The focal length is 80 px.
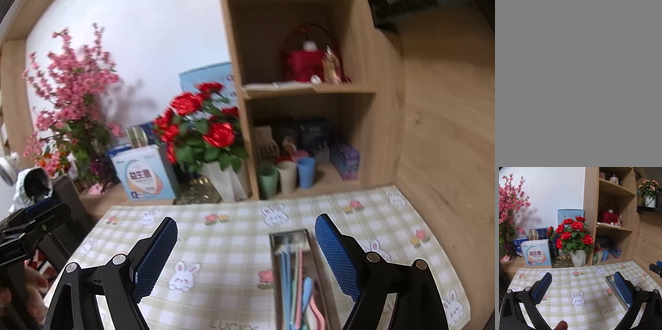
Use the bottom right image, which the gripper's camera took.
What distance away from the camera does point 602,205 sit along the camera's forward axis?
2.545 feet

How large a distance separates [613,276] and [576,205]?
0.788m

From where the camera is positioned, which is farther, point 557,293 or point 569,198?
point 569,198

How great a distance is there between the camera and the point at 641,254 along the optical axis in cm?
63.2

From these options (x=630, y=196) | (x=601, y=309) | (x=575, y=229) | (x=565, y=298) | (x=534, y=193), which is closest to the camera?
(x=601, y=309)

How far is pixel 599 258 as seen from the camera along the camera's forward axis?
72.8 centimetres

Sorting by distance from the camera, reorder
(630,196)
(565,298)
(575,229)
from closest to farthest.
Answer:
(565,298)
(575,229)
(630,196)

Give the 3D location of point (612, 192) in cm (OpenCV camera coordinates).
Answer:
(32.1, -57.9, 58.7)

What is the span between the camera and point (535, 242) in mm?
579

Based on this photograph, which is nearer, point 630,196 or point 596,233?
point 630,196

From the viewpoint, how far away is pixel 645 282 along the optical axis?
0.423 meters

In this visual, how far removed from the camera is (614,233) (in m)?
0.932

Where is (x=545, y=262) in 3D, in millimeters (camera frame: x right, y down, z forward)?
(-330, 130, 662)

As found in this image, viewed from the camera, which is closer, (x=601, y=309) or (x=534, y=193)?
(x=601, y=309)

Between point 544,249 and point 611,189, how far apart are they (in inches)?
32.09

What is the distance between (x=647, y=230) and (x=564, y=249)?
79.8 centimetres

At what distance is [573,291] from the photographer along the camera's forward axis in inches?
16.08

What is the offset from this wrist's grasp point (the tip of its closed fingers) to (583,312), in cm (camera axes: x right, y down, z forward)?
(0.8, 27.8, 15.3)

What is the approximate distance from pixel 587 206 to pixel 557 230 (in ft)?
1.196

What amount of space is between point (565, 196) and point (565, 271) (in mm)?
769

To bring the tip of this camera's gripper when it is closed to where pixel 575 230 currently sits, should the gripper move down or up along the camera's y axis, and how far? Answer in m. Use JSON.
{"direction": "up", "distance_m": 0.148}

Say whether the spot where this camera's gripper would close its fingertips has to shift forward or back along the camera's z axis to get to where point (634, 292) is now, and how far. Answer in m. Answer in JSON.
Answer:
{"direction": "back", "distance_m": 0.071}

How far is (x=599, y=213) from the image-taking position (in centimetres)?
79.2

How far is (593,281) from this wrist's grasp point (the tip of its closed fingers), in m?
0.419

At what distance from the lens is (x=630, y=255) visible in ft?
2.403

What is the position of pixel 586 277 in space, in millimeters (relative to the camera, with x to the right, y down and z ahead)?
(42, 211, 531)
